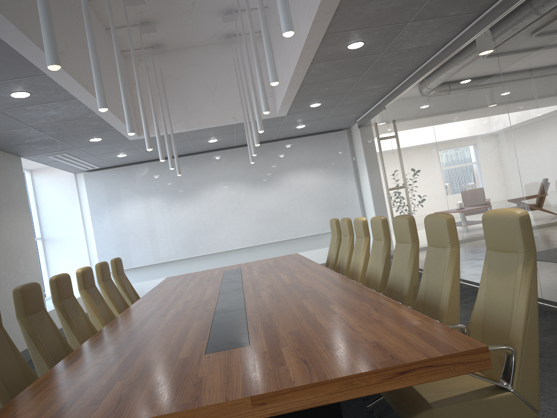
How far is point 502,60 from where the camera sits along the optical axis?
548 cm

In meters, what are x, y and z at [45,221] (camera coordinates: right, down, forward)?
(-5.67, 0.31, 11.76)

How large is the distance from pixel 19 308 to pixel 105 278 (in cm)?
247

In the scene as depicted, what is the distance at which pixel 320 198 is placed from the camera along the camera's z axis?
40.1 feet

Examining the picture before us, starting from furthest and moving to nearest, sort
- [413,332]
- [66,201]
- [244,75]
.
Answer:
[66,201] → [244,75] → [413,332]

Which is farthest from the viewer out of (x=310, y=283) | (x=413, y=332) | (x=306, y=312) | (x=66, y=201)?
(x=66, y=201)

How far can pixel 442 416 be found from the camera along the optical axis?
2573mm

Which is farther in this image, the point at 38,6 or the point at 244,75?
the point at 244,75

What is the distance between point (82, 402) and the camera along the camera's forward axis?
230cm

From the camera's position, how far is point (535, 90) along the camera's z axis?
5.01 meters

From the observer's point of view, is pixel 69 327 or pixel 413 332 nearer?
pixel 413 332

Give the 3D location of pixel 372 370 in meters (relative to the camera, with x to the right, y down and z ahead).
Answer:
(0.40, 0.68, 2.03)

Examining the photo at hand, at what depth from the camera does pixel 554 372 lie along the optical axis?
3.83 metres

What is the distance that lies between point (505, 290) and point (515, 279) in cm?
13

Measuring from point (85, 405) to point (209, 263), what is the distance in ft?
32.5

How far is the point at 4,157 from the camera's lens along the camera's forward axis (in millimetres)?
8222

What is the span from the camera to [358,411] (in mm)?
3754

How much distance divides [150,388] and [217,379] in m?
0.33

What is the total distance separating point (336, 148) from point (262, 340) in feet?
32.3

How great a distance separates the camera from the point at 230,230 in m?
12.0

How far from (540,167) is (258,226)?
769 cm

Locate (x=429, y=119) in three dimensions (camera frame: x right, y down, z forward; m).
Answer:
(2.39, -1.41, 7.62)

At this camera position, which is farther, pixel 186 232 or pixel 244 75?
pixel 186 232
